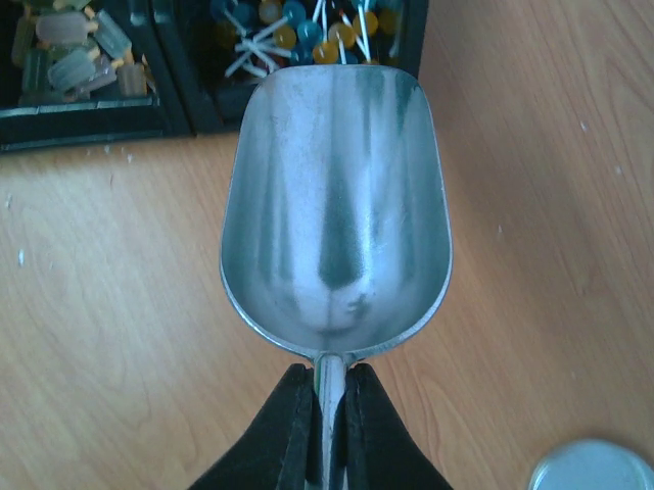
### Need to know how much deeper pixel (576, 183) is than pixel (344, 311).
14.3 centimeters

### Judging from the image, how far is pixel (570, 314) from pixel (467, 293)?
6.9 centimeters

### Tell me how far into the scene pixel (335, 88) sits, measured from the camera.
13.3 centimeters

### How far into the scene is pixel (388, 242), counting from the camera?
11.6 centimeters

